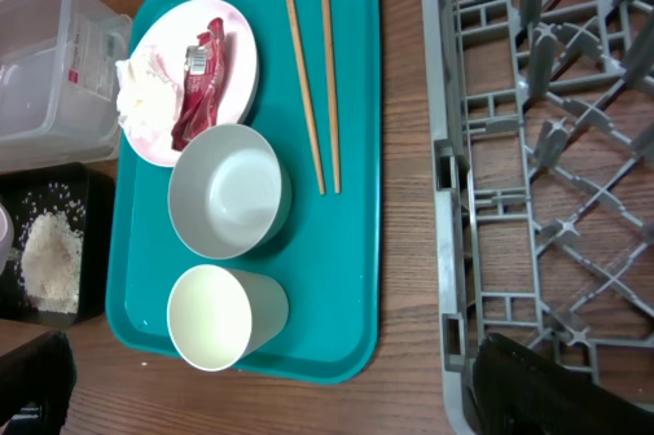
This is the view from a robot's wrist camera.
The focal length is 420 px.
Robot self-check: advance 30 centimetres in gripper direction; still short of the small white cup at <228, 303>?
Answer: no
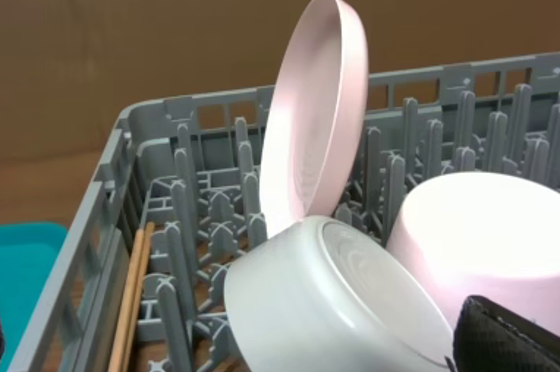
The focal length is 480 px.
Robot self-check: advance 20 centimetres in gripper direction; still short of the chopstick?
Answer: no
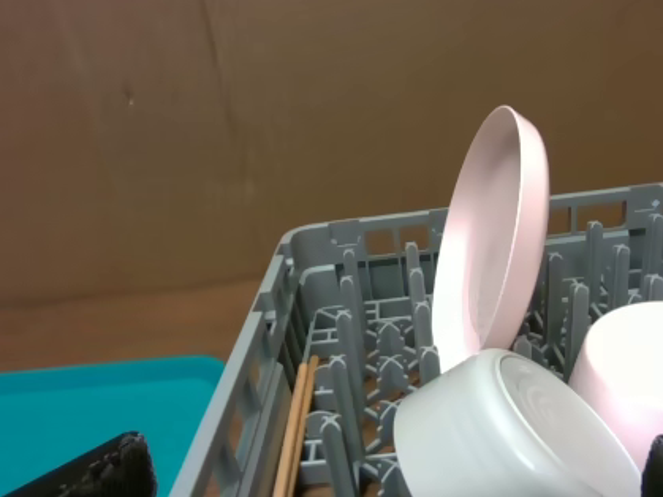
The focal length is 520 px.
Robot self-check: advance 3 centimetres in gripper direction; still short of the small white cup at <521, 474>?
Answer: yes
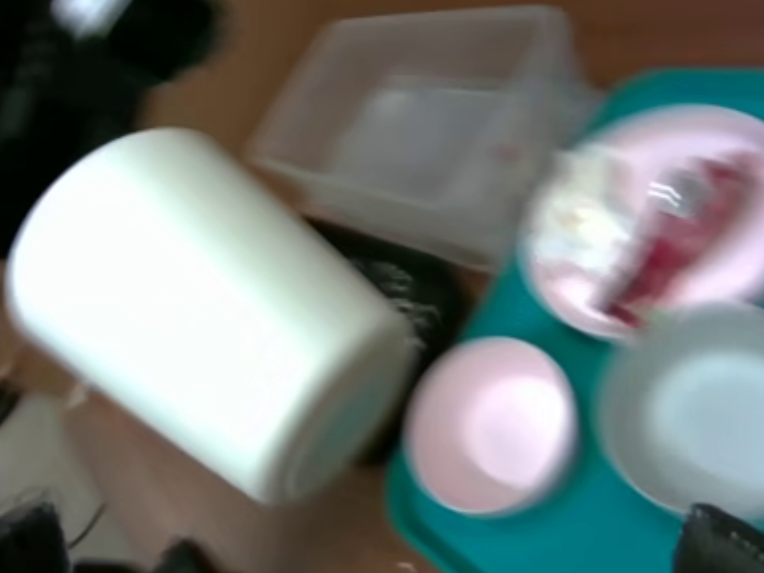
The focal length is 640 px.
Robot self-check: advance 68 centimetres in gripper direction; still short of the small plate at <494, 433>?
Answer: no
